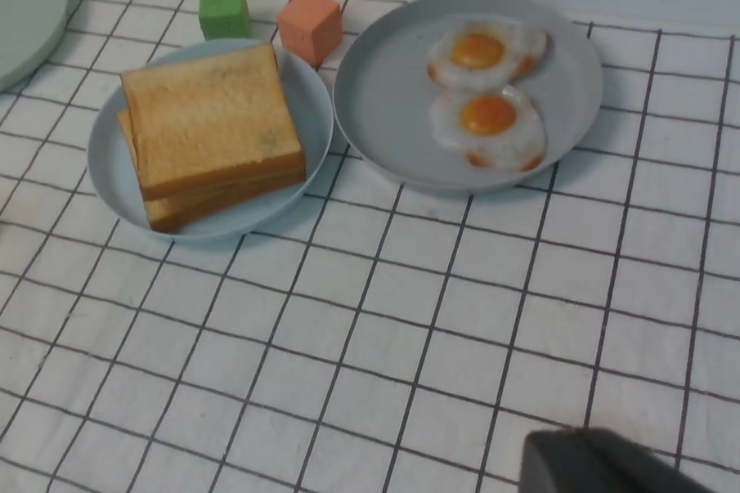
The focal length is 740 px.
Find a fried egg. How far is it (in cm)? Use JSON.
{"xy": [484, 54], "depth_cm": 55.3}
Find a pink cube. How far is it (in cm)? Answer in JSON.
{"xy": [310, 43], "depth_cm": 57.7}
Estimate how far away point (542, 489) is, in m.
0.094
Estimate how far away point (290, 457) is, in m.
0.444
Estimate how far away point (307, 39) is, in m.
0.575
